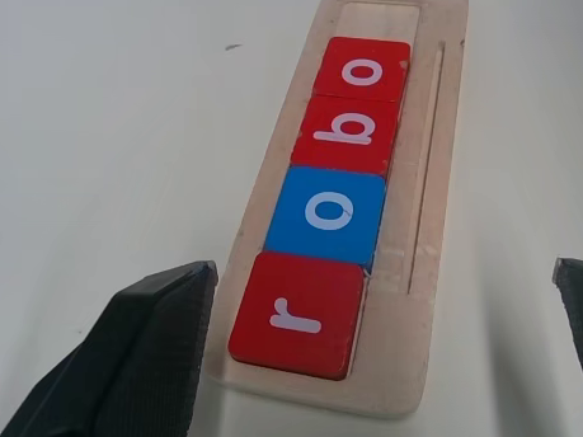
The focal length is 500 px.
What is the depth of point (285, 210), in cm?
14.3
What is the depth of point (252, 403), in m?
0.13
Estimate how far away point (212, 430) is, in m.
0.12
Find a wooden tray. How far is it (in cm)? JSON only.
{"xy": [385, 381], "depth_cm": 12.2}
